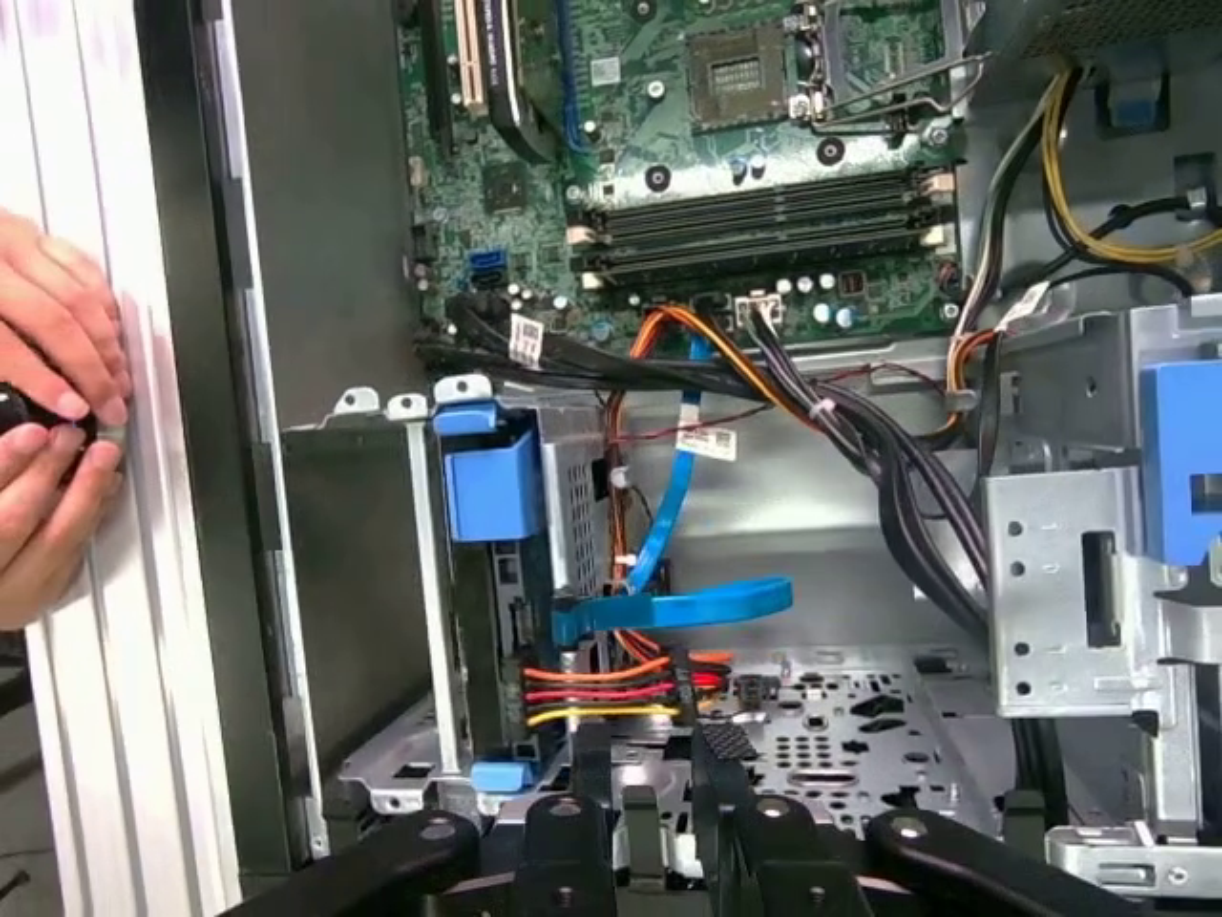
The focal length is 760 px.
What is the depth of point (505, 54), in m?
0.281
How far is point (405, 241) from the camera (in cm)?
35.6
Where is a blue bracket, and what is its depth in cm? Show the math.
Location: (1180, 434)
Edges: (1180, 363), (1180, 564)
Apparent span = 564 − 363 = 201 px
Physical span ≈ 4.5 cm
Distance from the camera = focal length × physical span / apparent span = 760 × 4.5 / 201 = 17.0 cm
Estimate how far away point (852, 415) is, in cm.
27.8
